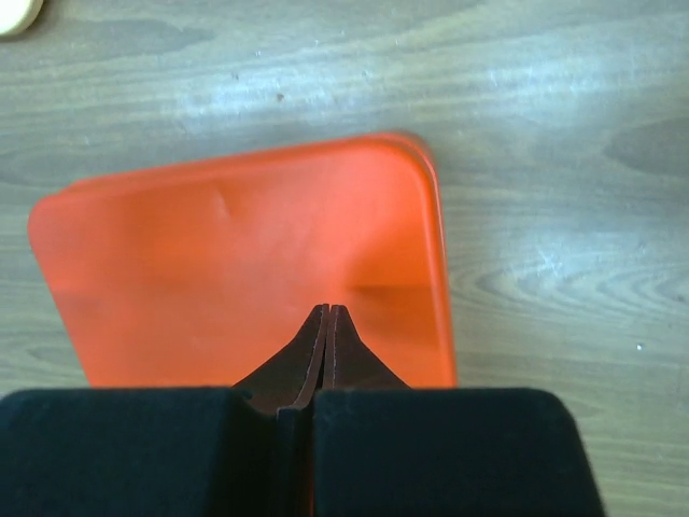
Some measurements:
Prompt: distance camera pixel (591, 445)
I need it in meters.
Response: 0.244 m.

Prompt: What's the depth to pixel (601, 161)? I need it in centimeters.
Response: 19.8 cm.

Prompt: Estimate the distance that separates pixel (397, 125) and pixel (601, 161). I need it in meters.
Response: 0.098 m.

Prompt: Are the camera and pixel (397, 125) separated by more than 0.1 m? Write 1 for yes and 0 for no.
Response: 1

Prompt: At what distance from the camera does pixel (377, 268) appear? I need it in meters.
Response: 0.165 m.

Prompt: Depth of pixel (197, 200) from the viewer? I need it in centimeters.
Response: 17.3 cm.

